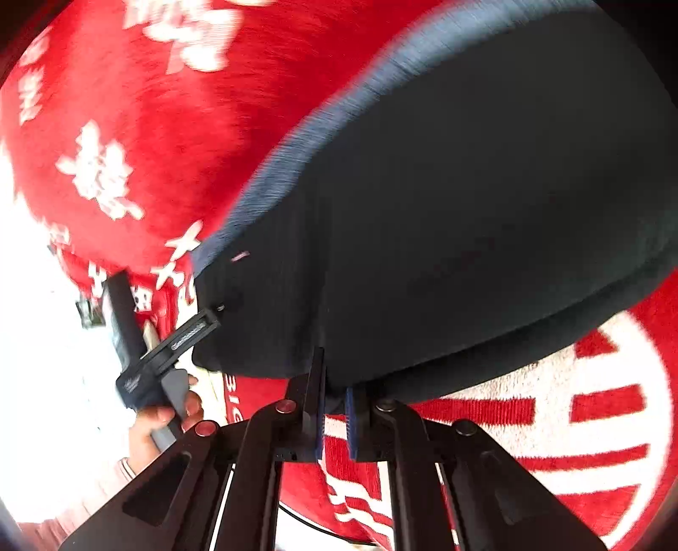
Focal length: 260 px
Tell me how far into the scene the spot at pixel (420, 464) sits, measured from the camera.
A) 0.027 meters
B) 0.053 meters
B
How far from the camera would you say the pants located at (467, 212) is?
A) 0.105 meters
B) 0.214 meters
A
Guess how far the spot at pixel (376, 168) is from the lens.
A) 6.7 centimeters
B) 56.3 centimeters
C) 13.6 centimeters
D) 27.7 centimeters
C
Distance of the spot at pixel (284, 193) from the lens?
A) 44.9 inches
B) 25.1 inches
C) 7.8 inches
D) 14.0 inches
C
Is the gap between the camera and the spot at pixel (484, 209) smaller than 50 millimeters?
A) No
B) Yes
A
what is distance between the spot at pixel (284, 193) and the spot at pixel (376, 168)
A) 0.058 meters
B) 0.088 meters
B
